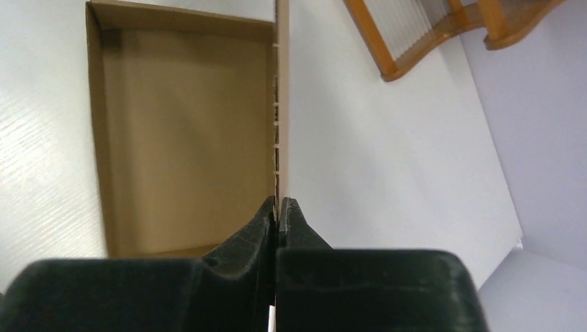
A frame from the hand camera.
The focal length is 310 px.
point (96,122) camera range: 31 centimeters
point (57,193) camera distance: 31 centimeters
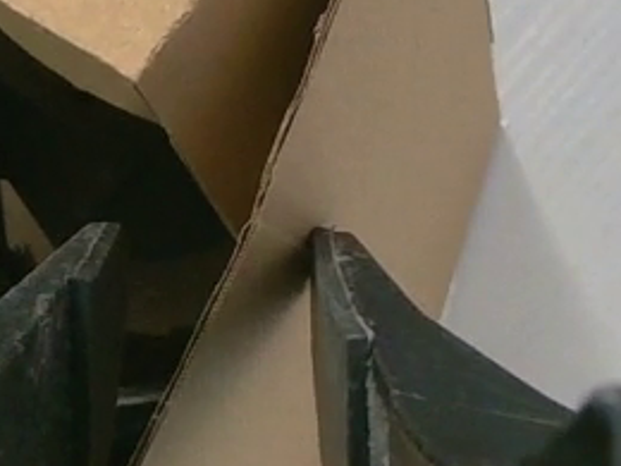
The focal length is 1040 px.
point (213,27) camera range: 12 centimeters
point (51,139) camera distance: 24 centimeters
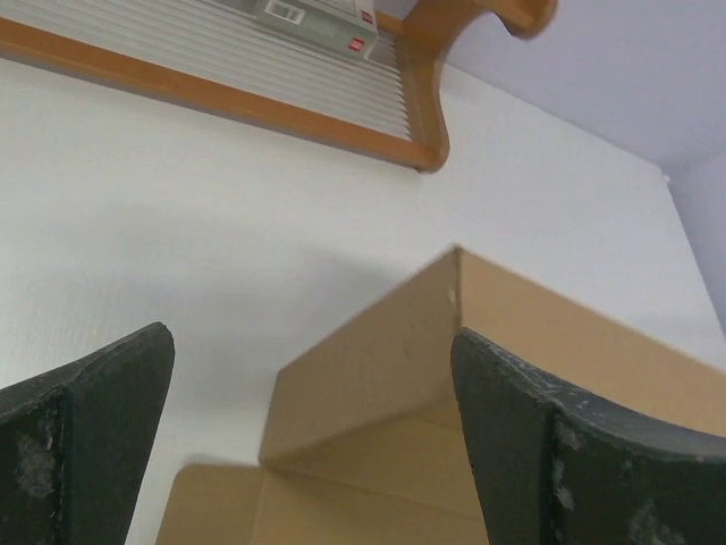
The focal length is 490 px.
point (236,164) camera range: 37 centimeters
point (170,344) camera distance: 14 centimeters
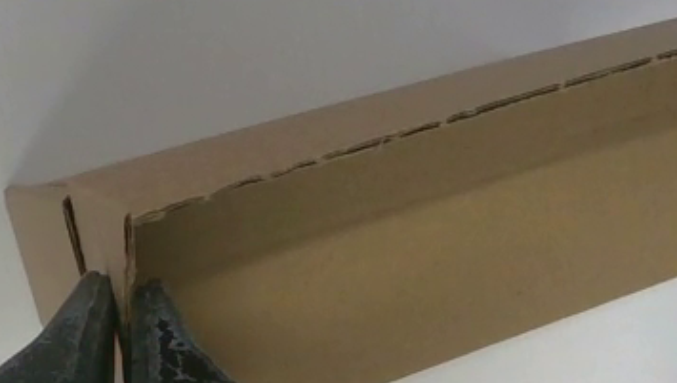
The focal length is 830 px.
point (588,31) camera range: 45 centimeters
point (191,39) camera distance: 36 centimeters
